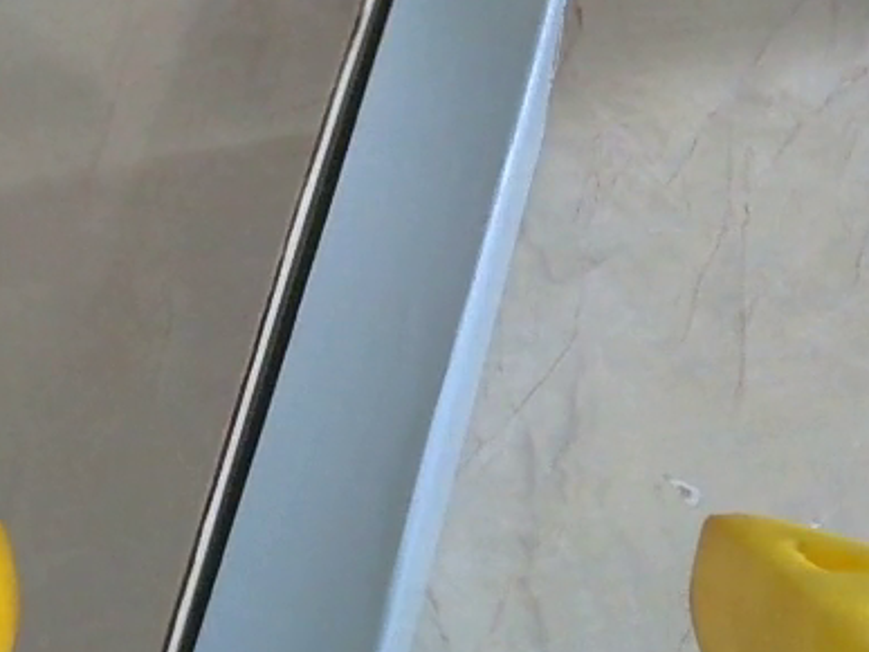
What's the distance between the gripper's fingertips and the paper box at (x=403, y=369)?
2.1 in

